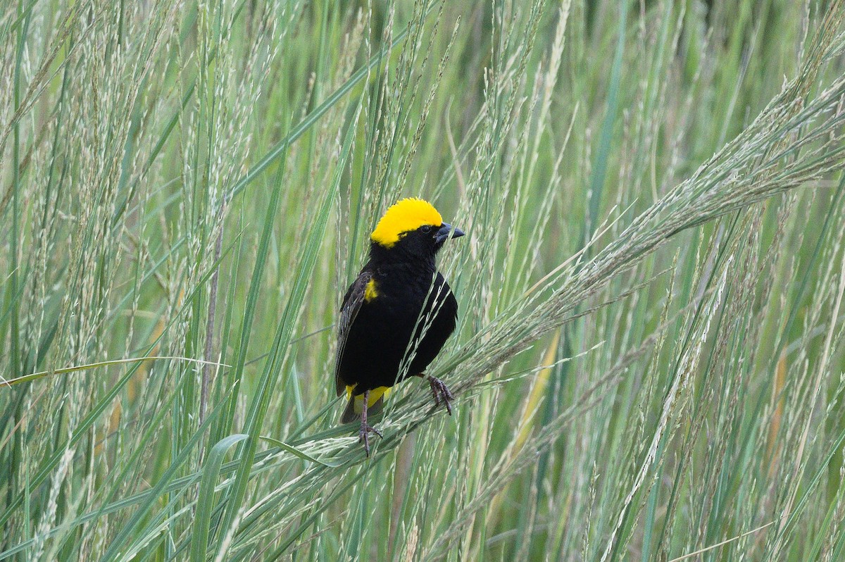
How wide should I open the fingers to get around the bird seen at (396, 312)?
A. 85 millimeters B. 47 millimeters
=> B
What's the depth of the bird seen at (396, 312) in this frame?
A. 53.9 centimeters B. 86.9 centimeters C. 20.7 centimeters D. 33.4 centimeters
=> A
